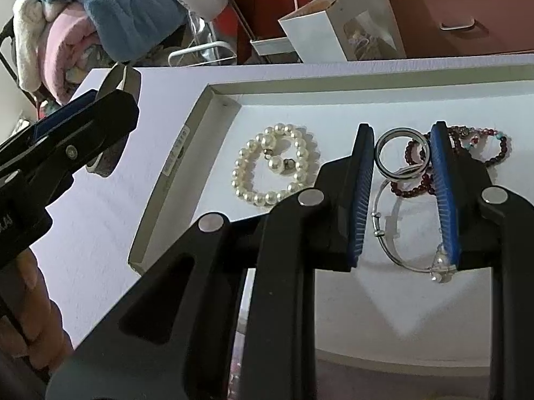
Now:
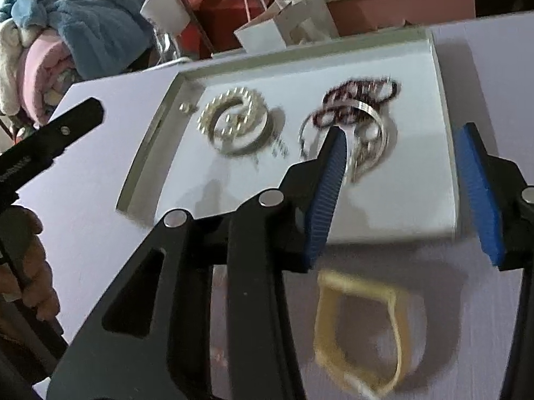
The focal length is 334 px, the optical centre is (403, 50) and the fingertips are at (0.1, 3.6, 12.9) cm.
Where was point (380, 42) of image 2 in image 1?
[480, 77]
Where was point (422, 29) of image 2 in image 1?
out of view
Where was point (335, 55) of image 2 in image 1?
[417, 88]
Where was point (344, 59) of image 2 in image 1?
[429, 93]
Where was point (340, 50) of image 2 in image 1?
[424, 83]
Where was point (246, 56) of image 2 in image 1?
[295, 74]
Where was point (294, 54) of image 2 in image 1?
[361, 81]
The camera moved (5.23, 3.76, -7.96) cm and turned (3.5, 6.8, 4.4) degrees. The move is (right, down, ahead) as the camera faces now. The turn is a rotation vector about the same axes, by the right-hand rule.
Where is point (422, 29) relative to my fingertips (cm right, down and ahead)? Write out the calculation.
In image 1: out of view, so can't triangulate
Depth ≈ 30.7 cm
Right of the camera = (x - centre x) × depth / focal length = (422 - 403) × 30.7 / 334 = 1.7 cm
Down from the camera = (y - centre y) × depth / focal length = (29 - 50) × 30.7 / 334 = -1.9 cm
From the fingertips = (right, down, depth) - fingertips = (1.7, -1.9, 30.7) - (0.1, 3.6, 12.9) = (1.6, -5.5, 17.8) cm
Is that point where the fingertips would close? no
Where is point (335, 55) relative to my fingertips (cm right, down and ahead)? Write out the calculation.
In image 1: (417, 88)
Lens distortion: small
Corrected for the turn = (417, 88) rotated by (-3.5, -6.8, -4.4) degrees = (381, 109)
Parallax in y = 109 - 55 = 54 px
Pixels from centre = 109 - 50 = 59 px
Depth = (focal length × move down - pixels from centre × move ahead) / parallax = (334 × 3.76 - 59 × (-7.96)) / 54 = (1255.84 - (-469.64)) / 54 = 1725.48 / 54 = 32.0 cm
Right of the camera = (x - centre x) × depth / focal length = (335 - 403) × 32.0 / 334 = -6.5 cm
Down from the camera = (y - centre y) × depth / focal length = (55 - 50) × 32.0 / 334 = 0.5 cm
From the fingertips = (right, down, depth) - fingertips = (-6.5, 0.5, 32.0) - (0.1, 3.6, 12.9) = (-6.6, -3.1, 19.1) cm
Is that point where the fingertips would close? no
